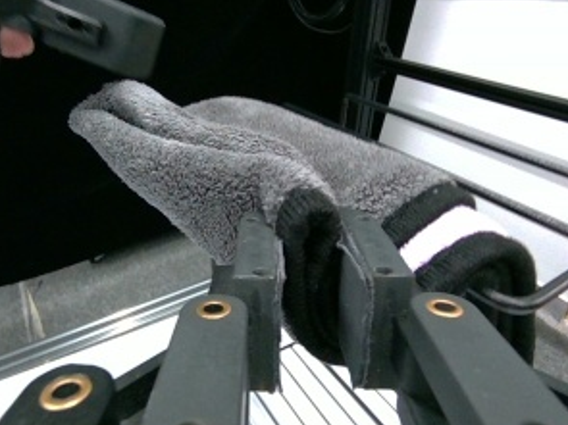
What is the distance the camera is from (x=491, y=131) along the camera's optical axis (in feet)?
4.488

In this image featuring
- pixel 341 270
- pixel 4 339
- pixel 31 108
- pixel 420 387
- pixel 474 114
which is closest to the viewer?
pixel 420 387

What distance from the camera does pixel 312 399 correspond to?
1.255 ft

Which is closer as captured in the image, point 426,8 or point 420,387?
point 420,387

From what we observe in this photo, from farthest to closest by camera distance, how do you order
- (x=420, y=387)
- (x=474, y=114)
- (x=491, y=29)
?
(x=474, y=114) → (x=491, y=29) → (x=420, y=387)

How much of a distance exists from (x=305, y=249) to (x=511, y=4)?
1.410 m

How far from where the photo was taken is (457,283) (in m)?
0.091

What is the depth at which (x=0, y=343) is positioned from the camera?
3.727ft

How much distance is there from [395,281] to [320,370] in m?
0.366

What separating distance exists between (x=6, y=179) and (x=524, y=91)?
1.319m

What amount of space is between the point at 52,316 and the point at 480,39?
1.547 meters

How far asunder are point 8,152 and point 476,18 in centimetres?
139.6

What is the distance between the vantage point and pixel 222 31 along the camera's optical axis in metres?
1.214

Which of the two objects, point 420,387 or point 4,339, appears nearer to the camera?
point 420,387

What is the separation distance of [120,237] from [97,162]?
0.977 feet

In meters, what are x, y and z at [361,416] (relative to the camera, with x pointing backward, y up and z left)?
(-0.370, -0.180, -0.068)

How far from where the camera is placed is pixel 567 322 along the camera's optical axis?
4.364ft

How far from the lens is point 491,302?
9.5 centimetres

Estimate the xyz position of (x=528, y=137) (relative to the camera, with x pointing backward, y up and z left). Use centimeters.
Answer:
(-127.9, 22.6, -73.4)

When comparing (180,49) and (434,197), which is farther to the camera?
(180,49)

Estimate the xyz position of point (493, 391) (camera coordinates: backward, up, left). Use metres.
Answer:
(-0.051, -0.022, -0.025)

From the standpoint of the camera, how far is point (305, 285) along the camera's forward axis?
0.094m

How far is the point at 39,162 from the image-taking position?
111.6 centimetres
